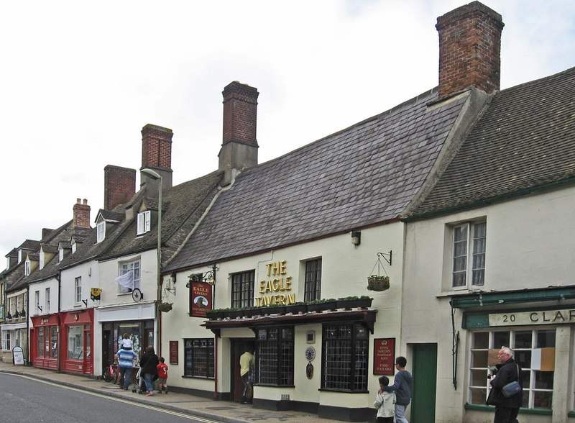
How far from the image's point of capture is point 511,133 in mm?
15906

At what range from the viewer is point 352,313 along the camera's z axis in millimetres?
15938

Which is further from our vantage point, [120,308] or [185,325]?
[120,308]

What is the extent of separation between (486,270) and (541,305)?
151cm

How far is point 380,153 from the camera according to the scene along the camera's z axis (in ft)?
62.6

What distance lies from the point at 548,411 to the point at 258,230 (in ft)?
38.1

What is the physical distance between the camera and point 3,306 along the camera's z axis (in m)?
50.5

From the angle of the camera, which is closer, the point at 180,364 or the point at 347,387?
the point at 347,387

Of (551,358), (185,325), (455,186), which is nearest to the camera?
(551,358)

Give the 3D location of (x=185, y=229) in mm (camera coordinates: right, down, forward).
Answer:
(-3957, 680, 26750)

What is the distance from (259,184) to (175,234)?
13.2 feet

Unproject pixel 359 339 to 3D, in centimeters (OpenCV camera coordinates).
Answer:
(171, 301, 1634)

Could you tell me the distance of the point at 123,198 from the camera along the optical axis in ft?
123

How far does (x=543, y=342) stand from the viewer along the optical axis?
12.2 meters

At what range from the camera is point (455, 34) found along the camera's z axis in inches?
712

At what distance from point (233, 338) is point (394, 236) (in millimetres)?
8139

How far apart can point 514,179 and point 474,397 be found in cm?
433

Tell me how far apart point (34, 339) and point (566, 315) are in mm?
35516

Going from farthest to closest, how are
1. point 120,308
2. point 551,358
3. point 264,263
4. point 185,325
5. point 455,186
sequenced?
point 120,308
point 185,325
point 264,263
point 455,186
point 551,358

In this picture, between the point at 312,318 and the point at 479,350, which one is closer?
the point at 479,350

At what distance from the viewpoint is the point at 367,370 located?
1603 cm

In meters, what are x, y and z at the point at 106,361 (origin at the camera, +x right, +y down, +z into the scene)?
(-7.89, 6.54, 30.22)

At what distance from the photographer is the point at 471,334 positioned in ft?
44.3
